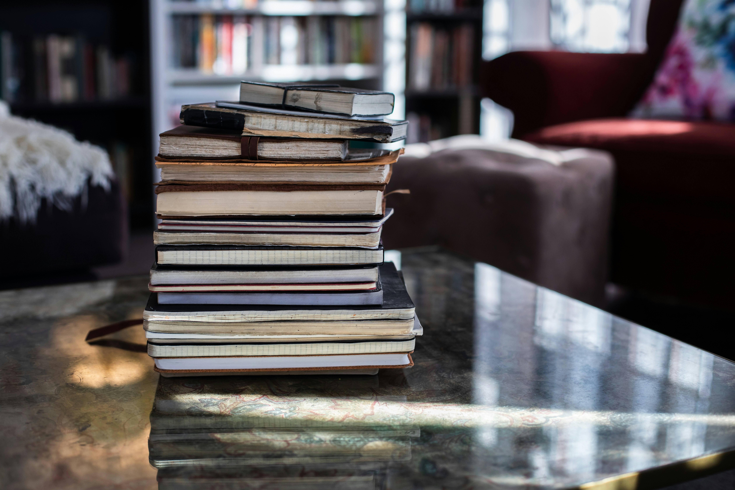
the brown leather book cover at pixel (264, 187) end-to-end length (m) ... 0.20
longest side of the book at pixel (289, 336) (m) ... 0.25
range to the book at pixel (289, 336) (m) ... 0.93
